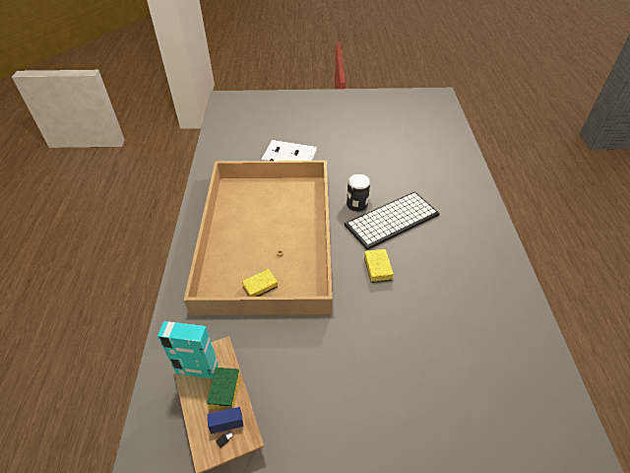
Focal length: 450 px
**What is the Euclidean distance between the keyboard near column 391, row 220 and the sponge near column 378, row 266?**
Approx. 0.22 metres.

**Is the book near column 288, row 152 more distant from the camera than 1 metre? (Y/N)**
Y.

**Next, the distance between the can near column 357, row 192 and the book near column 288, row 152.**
Approx. 0.41 metres.

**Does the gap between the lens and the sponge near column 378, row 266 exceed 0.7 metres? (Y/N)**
Y.

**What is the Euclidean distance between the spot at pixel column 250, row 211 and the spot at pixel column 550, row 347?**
Approx. 0.99 metres.

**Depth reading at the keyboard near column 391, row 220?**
Approx. 1.51 metres.

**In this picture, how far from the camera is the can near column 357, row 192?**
Approx. 1.49 metres.

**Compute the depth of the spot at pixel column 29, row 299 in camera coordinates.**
Approx. 2.37 metres.

